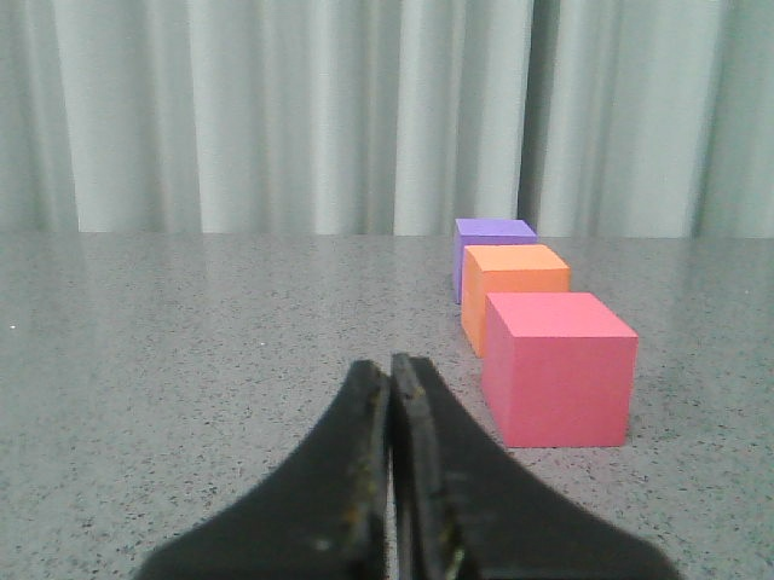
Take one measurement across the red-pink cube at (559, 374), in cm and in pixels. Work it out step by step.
True span ≈ 8.2 cm
Endpoints: (559, 293), (559, 446)
Span in pixels = 446 - 293 = 153 px
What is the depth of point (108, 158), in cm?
69.2
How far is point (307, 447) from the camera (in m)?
0.08
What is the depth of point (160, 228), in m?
0.74
